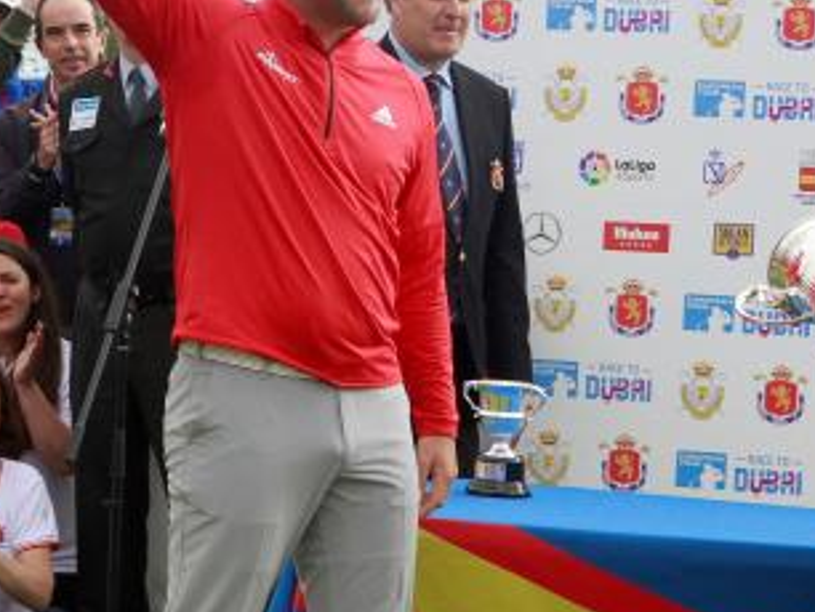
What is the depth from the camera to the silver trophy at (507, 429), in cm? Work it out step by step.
Opposite edges: (504, 379), (504, 497)
Real span across the view ≈ 22.3 cm
Span in pixels = 497 - 379 = 118 px
Focal length ≈ 2680 px
Distance from the camera = focal length · real span / span in pixels = 2680 · 22.3 / 118 = 506.5 cm
